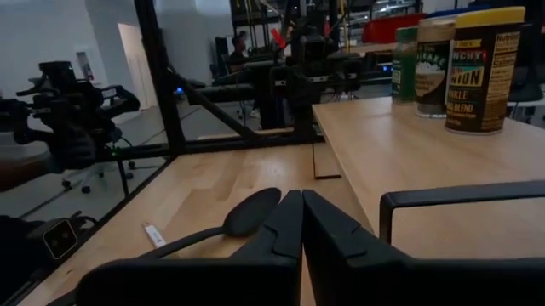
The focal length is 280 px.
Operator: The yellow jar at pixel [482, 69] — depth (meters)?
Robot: The yellow jar at pixel [482, 69] sits about 0.250 m away.
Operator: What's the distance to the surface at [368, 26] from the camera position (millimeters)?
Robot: Somewhere near 2461 mm.
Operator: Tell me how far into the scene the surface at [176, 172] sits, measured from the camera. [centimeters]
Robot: Somewhere near 67.4 cm.
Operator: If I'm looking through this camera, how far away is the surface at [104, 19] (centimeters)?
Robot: I'd say 479.0 cm.
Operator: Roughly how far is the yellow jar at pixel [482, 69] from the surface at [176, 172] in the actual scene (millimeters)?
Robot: Roughly 614 mm.
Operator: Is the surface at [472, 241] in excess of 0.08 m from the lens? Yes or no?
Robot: yes
